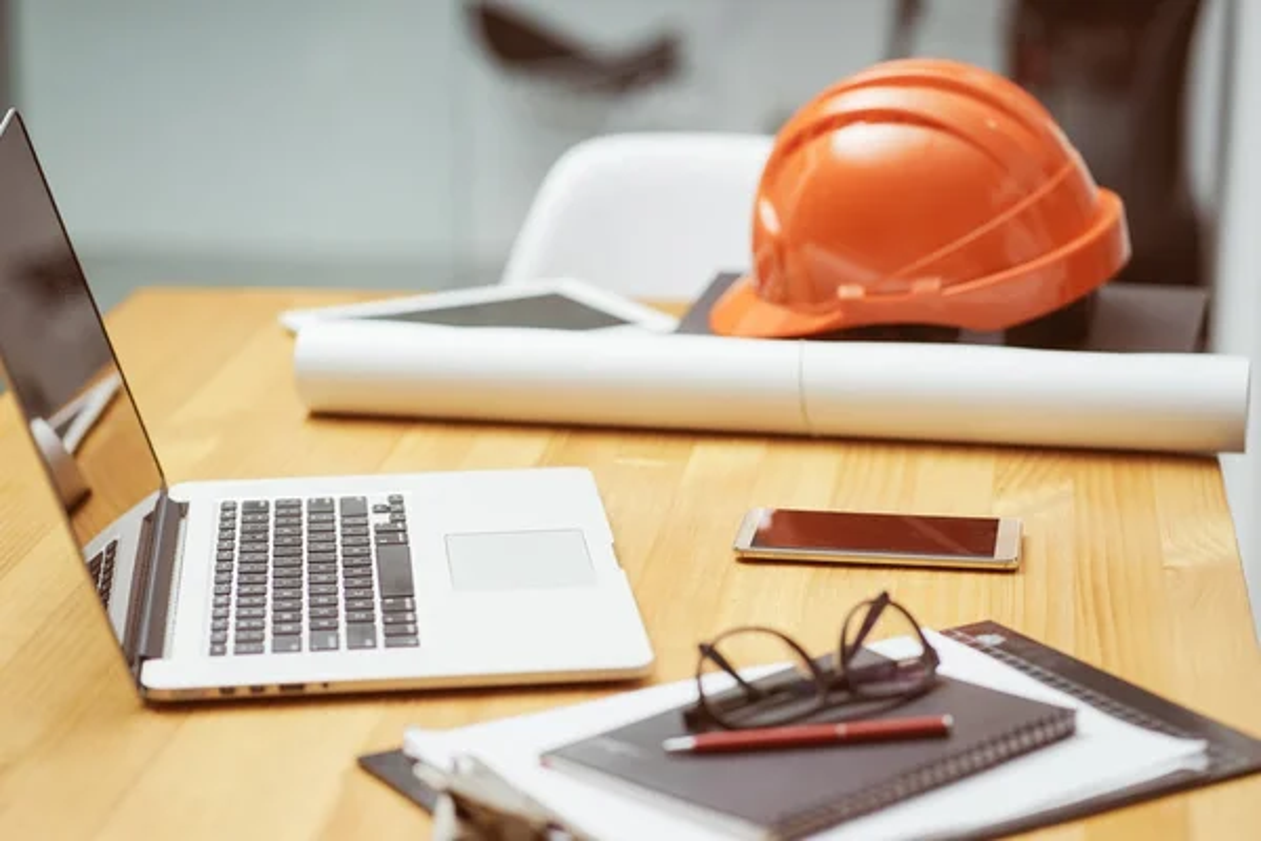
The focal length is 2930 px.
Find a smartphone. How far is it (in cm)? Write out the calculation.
Position in the image: (879, 539)
Opposite edges: (736, 532), (1018, 543)
Size in pixels = √((1018 - 736)² + (543 - 532)²) = 282 px
Actual size ≈ 15.4 cm
Distance from the camera = focal length × actual size / size in pixels = 2930 × 15.4 / 282 = 160.0 cm
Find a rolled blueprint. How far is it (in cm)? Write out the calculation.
Position in the image: (782, 387)
Opposite edges: (295, 362), (1245, 404)
Size in pixels = √((1245 - 295)² + (404 - 362)²) = 951 px
Actual size ≈ 57.9 cm
Distance from the camera = focal length × actual size / size in pixels = 2930 × 57.9 / 951 = 178.4 cm
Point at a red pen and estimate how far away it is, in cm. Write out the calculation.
Position in the image: (812, 734)
Opposite edges: (663, 745), (953, 724)
Size in pixels = √((953 - 663)² + (745 - 724)²) = 291 px
Actual size ≈ 13.3 cm
Distance from the camera = focal length × actual size / size in pixels = 2930 × 13.3 / 291 = 133.9 cm
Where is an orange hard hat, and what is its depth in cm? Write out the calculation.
Position in the image: (921, 211)
Opposite edges: (753, 232), (1114, 194)
Size in pixels = √((1114 - 753)² + (232 - 194)²) = 363 px
Actual size ≈ 22.9 cm
Distance from the camera = focal length × actual size / size in pixels = 2930 × 22.9 / 363 = 184.8 cm
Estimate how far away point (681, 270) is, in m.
2.390
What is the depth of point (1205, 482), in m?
1.712
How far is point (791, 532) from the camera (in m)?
1.619
